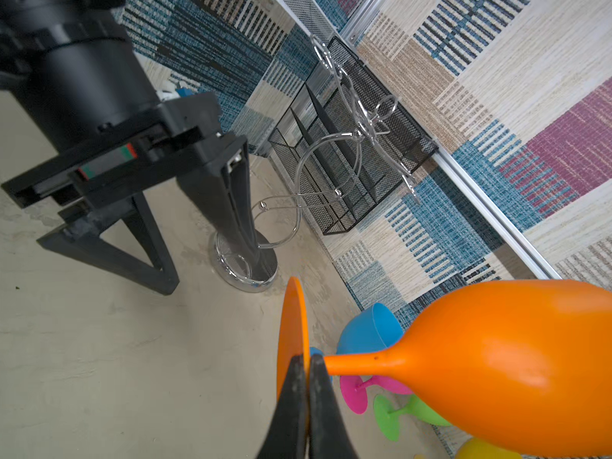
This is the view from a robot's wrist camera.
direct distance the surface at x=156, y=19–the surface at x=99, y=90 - 53 cm
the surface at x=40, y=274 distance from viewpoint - 29 cm
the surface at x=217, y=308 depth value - 41 cm
